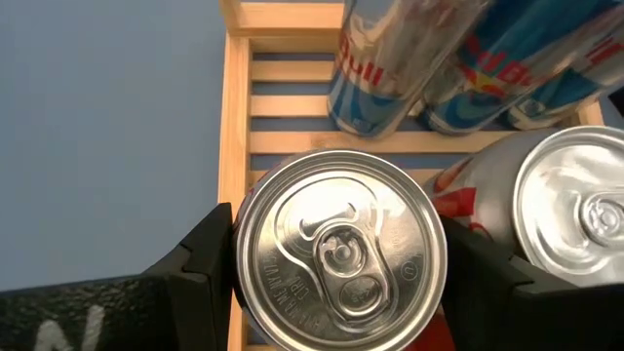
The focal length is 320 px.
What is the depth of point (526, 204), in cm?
8.9
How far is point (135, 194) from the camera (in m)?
0.214
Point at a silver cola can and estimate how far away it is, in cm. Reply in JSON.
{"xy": [341, 243], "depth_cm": 8.1}
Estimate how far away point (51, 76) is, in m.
0.233
